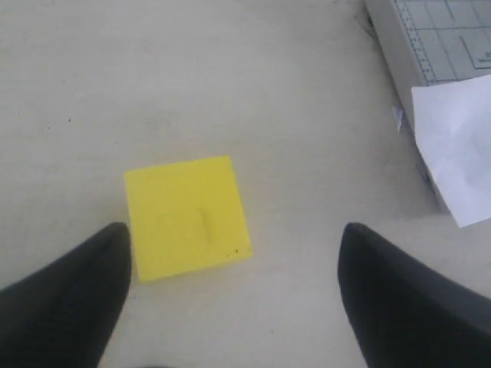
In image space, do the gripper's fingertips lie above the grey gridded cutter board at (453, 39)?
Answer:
No.
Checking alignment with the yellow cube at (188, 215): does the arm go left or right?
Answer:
Left.
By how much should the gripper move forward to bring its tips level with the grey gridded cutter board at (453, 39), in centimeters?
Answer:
Close to 23.6 cm.
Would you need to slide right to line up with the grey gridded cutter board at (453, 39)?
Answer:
yes
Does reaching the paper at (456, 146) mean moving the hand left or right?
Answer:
I'm going with right.
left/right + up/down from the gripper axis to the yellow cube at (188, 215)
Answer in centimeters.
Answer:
To center the yellow cube at (188, 215) on the tool axis, the gripper moves 3.2 cm left and 2.3 cm down.
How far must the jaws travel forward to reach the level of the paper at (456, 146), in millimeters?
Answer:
That'd be 162 mm.
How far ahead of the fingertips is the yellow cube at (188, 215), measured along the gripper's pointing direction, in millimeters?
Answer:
79 mm forward.
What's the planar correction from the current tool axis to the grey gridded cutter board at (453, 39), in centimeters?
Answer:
Move the gripper 17.3 cm right and 6.0 cm up.
